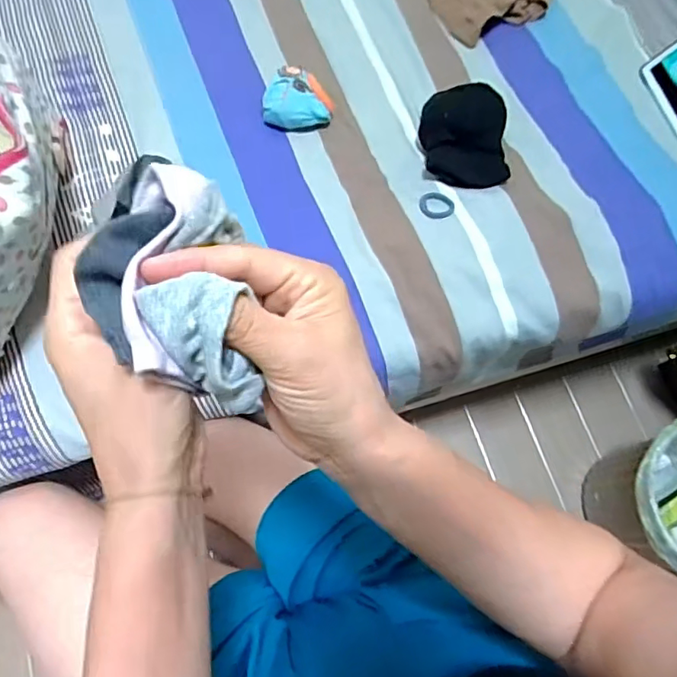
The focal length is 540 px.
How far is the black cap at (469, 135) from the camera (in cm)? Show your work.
Endpoints: (463, 84), (464, 188)
True span ≈ 13.1 cm
Span in the image = sqrt((464 - 463)^2 + (188 - 84)^2) = 104 px
Depth = focal length * true span / span in the image = 540 * 13.1 / 104 = 68.0 cm
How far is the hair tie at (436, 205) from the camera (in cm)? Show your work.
Endpoints: (418, 205), (454, 205)
True span ≈ 4.3 cm
Span in the image = 454 - 418 = 36 px
Depth = focal length * true span / span in the image = 540 * 4.3 / 36 = 64.5 cm
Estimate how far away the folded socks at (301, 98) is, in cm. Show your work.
Endpoints: (261, 104), (333, 104)
True span ≈ 9.0 cm
Span in the image = 333 - 261 = 72 px
Depth = focal length * true span / span in the image = 540 * 9.0 / 72 = 67.5 cm
